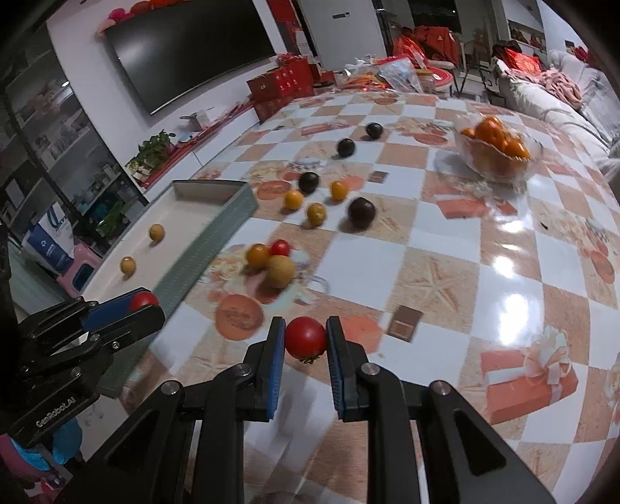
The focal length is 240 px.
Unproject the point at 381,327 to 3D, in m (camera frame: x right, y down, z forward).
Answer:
(0.053, 0.042, 0.154)

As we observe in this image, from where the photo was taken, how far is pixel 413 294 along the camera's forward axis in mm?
160

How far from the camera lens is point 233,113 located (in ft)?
6.06

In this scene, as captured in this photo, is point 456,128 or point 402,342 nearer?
point 402,342

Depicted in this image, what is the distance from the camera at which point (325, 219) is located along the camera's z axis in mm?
226

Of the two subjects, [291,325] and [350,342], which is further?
[291,325]

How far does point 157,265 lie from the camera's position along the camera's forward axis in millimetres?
265

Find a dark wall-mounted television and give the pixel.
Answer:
(193, 50)

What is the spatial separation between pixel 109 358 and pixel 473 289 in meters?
0.24

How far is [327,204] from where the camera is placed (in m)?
0.25

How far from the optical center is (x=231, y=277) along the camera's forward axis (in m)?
0.22

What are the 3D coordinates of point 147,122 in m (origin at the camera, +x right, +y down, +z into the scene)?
(-1.315, -1.197, 1.409)

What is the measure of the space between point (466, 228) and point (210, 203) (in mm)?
322

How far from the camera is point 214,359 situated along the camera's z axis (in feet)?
0.57

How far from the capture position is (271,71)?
1738 millimetres

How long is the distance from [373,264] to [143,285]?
0.27 meters

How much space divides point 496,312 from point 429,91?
99.3 centimetres

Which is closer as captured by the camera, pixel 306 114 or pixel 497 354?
pixel 497 354
